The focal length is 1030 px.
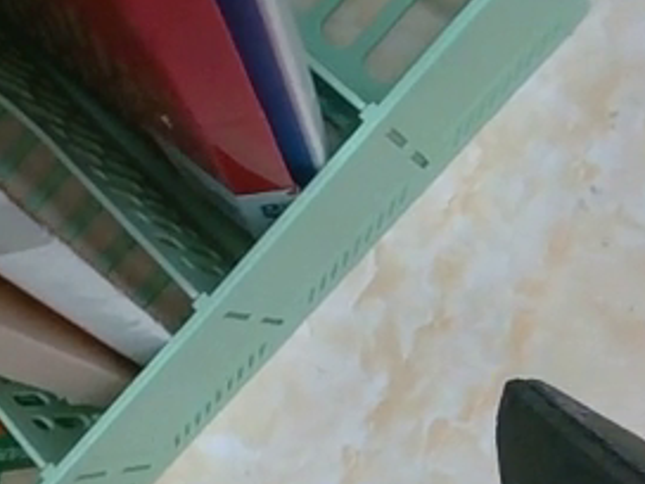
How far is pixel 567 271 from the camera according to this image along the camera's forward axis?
1.267 feet

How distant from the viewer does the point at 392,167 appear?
1.180 ft

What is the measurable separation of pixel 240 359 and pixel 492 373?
94 mm

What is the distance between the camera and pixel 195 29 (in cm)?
22.9

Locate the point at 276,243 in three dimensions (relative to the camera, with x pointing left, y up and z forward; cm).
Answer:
(1.6, -0.1, 33.0)

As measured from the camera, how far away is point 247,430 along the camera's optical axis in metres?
0.414

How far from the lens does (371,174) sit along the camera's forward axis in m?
0.351

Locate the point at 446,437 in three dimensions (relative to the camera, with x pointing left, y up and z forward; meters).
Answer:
(-0.045, -0.074, 0.391)

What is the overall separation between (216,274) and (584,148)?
0.142 m

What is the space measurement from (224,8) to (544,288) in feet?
0.649

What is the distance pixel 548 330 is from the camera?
385 millimetres

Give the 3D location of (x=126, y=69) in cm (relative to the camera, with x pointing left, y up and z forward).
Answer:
(5.6, 4.9, 28.9)

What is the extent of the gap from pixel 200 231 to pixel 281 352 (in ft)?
0.192

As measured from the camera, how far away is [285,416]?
1.345ft

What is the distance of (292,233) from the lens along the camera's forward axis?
0.335m

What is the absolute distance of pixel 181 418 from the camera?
1.270 feet
